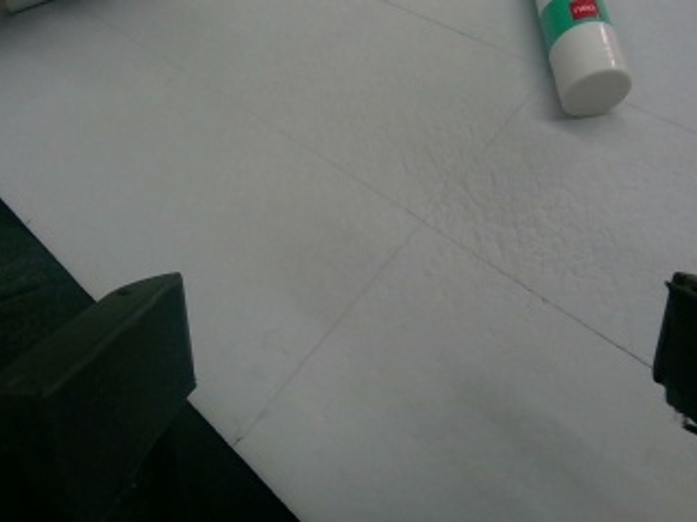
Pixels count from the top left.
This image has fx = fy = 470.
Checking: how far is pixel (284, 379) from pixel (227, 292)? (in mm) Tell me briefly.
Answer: Pixel (284, 379) and pixel (227, 292) sit about 45 millimetres from each other.
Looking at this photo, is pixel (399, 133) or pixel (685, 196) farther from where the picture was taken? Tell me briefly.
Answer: Between pixel (399, 133) and pixel (685, 196), the object deeper in the scene is pixel (399, 133).
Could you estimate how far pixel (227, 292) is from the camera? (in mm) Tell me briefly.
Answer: Seen from the camera, pixel (227, 292) lies at a depth of 196 millimetres.
